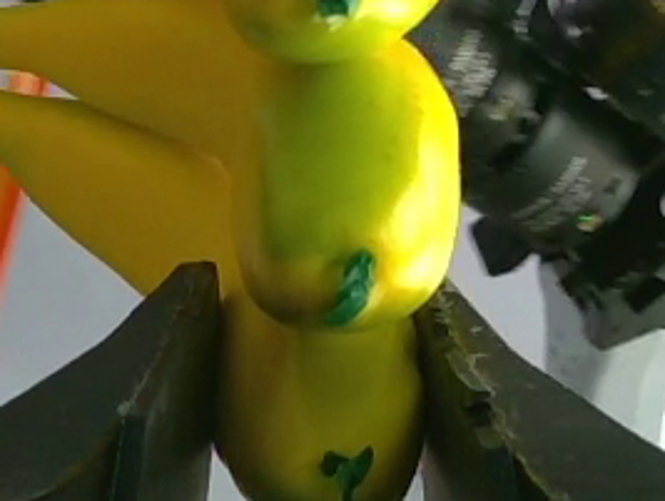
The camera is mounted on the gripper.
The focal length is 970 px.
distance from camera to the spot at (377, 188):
4.0 inches.
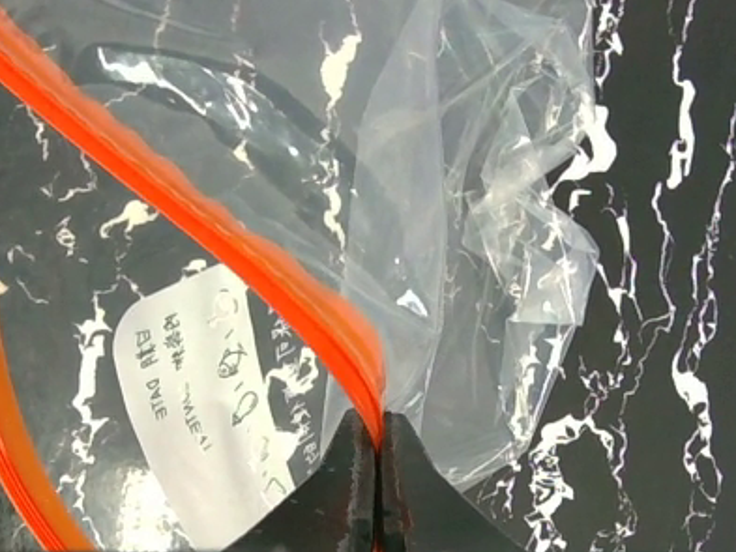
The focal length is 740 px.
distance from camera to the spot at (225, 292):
11.6 inches.
